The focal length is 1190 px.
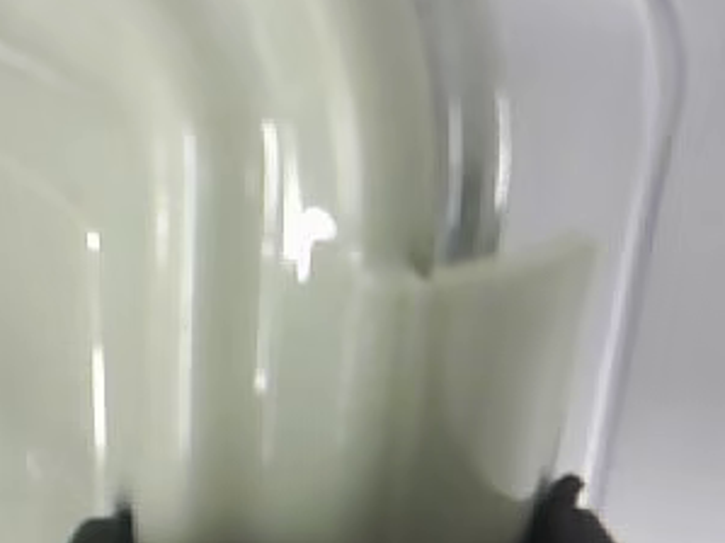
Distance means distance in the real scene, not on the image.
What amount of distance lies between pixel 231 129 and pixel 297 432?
0.024 meters

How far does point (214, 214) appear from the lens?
0.093 metres

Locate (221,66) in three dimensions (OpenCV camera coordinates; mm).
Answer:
(-11, -16, 92)

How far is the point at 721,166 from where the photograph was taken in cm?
19.4

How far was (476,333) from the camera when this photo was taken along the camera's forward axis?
9.1cm

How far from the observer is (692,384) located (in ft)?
0.652

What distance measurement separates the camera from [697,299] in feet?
0.647

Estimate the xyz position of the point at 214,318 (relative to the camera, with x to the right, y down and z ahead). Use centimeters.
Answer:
(-1.2, 0.4, 9.5)

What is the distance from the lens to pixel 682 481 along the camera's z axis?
0.658ft

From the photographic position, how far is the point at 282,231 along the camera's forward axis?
91mm

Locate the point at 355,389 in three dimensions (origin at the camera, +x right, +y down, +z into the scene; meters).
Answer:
(-0.001, 0.009, 0.090)

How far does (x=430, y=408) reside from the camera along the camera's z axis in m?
0.091

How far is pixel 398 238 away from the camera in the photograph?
3.45 inches
